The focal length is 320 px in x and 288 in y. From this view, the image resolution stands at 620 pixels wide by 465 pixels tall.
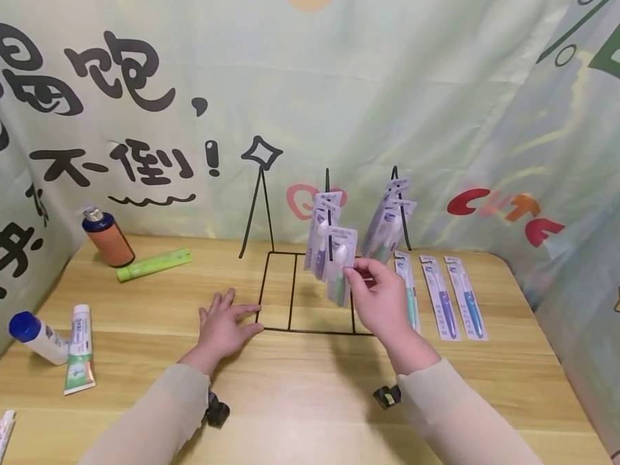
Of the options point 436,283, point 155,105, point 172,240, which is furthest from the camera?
point 172,240

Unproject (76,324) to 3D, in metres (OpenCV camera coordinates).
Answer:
(-0.420, 0.183, 0.577)

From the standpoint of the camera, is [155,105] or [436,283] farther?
[436,283]

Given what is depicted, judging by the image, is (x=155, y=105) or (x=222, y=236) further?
(x=222, y=236)

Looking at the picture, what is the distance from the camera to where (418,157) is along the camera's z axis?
563 mm

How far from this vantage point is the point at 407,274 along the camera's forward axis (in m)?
0.730

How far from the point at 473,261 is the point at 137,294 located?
75.2 centimetres

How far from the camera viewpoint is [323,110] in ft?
1.632

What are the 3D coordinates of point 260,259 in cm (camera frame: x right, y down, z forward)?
(-11.5, 6.8, 74.5)

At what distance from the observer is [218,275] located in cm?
70.4

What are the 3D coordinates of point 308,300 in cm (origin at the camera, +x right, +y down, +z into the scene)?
(-0.3, 15.7, 67.5)

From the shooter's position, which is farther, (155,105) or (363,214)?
(363,214)

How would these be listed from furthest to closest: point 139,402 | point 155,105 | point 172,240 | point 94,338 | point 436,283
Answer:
point 172,240 → point 436,283 → point 94,338 → point 155,105 → point 139,402

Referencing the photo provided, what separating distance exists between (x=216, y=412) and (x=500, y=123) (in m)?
0.654

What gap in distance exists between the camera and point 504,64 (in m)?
0.436

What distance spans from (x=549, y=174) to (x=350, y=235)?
17.10 inches

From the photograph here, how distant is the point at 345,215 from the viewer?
0.697 m

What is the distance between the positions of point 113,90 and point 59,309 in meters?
0.458

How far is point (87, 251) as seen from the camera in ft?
2.376

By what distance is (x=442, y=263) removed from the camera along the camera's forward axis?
0.758m

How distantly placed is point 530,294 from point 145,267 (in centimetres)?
83.5

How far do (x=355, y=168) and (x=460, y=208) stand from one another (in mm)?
254

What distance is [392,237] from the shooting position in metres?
0.521
